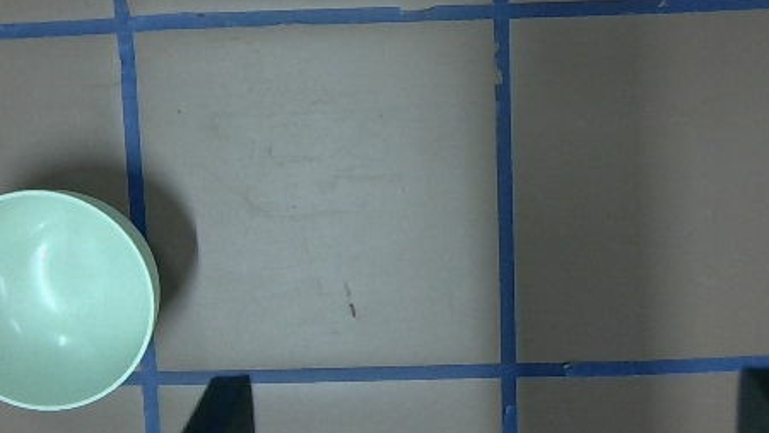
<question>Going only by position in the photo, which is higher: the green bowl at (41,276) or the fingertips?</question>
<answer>the green bowl at (41,276)</answer>
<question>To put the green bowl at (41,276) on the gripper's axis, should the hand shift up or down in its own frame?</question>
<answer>down</answer>
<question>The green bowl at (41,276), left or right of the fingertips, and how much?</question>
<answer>left: 10.6 in</answer>
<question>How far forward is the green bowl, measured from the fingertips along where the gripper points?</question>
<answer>about 13.7 in</answer>
